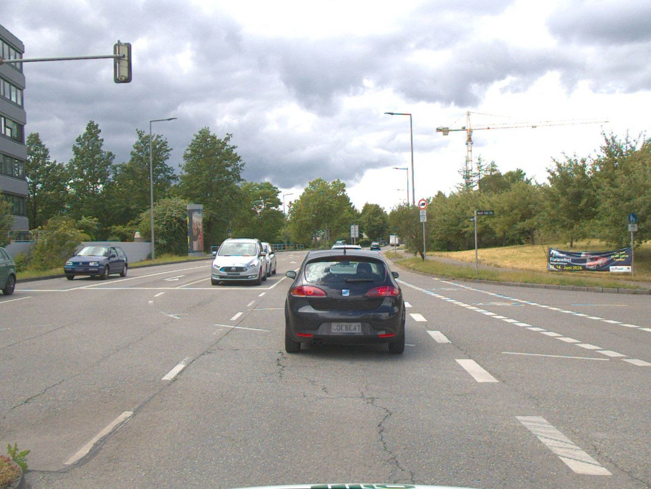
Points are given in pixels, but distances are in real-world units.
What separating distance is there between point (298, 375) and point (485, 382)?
87.4 inches

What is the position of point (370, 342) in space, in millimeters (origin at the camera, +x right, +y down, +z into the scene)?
(584, 1197, 8465)

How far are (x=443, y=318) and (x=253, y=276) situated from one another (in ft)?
37.6

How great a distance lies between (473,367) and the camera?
847 cm

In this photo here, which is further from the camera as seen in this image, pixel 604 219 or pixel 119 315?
pixel 604 219

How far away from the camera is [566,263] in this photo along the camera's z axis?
30125 mm

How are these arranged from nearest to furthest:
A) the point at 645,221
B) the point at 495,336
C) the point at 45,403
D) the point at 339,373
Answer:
the point at 45,403 → the point at 339,373 → the point at 495,336 → the point at 645,221

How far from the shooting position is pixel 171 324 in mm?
13081

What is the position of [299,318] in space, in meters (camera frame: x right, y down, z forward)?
(-0.34, 0.92, 8.60)

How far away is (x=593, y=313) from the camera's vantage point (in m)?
15.4

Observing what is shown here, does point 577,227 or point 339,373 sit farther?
point 577,227

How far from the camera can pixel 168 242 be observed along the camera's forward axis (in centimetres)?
6460

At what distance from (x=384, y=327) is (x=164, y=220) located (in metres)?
57.9

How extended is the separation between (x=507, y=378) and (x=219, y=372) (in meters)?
3.48

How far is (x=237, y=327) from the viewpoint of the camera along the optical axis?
12519 millimetres

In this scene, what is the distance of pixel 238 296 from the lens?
19.9 meters

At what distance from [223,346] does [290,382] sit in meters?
2.85

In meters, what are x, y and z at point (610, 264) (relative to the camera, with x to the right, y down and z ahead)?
(12.40, 0.82, 28.52)

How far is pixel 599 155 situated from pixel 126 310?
1162 inches

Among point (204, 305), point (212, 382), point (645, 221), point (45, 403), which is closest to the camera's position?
point (45, 403)

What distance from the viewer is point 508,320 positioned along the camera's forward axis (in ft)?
44.9

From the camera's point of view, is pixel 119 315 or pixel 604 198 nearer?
pixel 119 315

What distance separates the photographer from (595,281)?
965 inches
